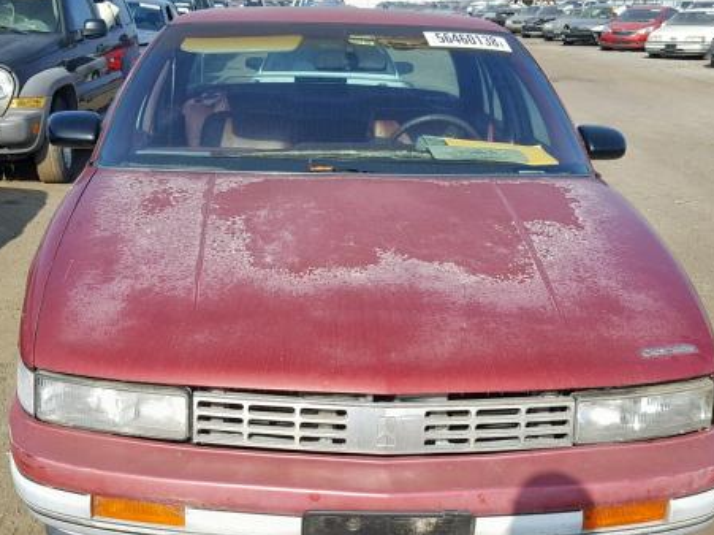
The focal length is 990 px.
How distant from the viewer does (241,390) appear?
2338mm

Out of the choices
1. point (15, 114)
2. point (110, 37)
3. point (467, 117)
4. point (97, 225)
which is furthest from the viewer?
point (110, 37)

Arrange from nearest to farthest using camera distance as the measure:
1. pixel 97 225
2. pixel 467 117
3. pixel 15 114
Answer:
pixel 97 225 < pixel 467 117 < pixel 15 114

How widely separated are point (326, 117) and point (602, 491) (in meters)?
1.93

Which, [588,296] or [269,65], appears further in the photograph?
[269,65]

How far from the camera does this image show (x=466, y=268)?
278cm

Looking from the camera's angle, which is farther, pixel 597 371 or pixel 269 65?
pixel 269 65

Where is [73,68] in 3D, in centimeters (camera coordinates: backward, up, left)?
(-913, 182, 260)

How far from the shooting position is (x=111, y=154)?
11.8 ft

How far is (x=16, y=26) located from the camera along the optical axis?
367 inches

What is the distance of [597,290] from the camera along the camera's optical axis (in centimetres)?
270

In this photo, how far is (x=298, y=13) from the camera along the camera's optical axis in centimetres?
424

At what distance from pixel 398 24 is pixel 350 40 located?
0.26m

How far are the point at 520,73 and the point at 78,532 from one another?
259 centimetres

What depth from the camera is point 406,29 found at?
412 cm

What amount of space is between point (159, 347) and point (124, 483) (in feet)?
1.10

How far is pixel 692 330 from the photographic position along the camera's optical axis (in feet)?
8.58

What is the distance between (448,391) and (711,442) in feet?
2.45

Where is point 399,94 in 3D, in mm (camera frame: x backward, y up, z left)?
(-4009, 695, -171)

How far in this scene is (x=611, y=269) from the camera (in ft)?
9.29

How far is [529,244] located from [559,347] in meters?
0.57

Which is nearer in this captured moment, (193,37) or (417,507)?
(417,507)

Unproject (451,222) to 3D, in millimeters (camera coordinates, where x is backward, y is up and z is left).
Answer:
(-3080, 139, -294)
